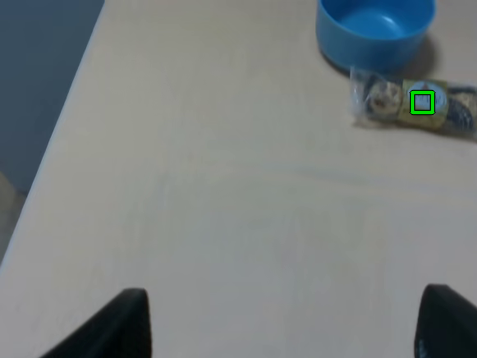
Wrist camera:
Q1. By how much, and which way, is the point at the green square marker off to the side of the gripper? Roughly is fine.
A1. right: 127 mm

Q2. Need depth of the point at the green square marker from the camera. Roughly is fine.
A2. 416 mm

